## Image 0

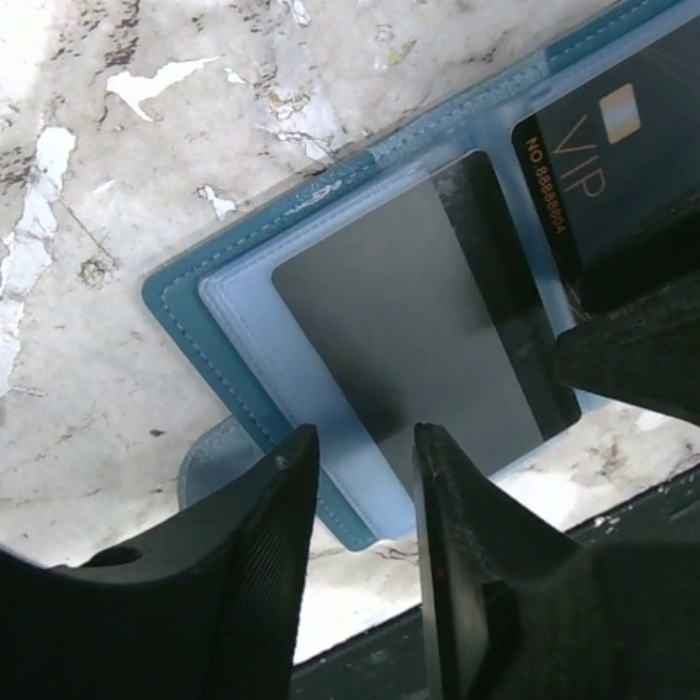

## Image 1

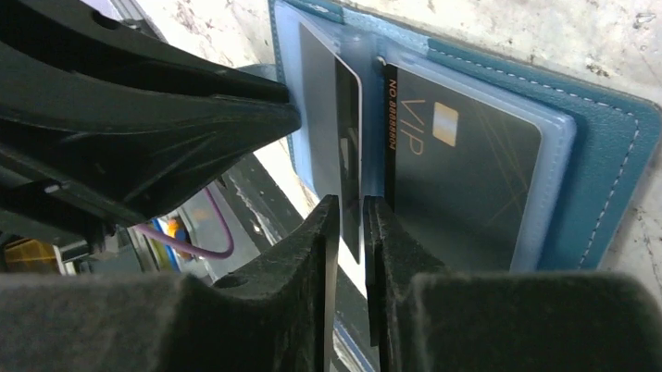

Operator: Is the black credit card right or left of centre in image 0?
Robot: Right
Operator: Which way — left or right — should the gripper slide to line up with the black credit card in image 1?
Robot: Right
